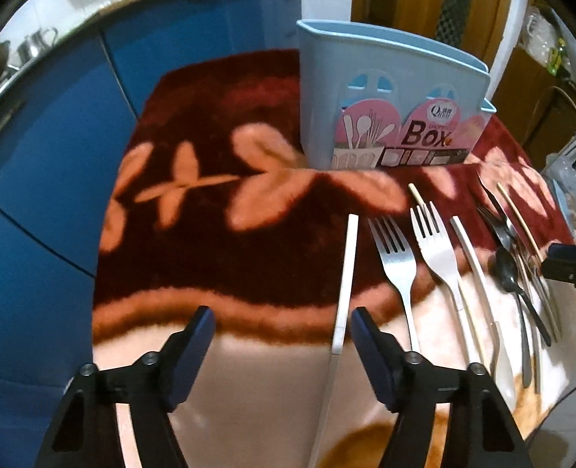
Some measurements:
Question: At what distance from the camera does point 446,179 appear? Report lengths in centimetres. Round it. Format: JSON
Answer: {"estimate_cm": 18}

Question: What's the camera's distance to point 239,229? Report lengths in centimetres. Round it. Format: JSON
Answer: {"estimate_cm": 16}

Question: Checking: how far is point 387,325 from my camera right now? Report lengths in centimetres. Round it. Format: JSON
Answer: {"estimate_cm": 13}

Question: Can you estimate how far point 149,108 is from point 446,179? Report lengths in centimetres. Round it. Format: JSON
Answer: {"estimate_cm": 37}

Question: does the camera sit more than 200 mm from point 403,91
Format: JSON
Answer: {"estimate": false}

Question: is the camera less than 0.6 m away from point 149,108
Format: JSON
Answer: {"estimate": true}

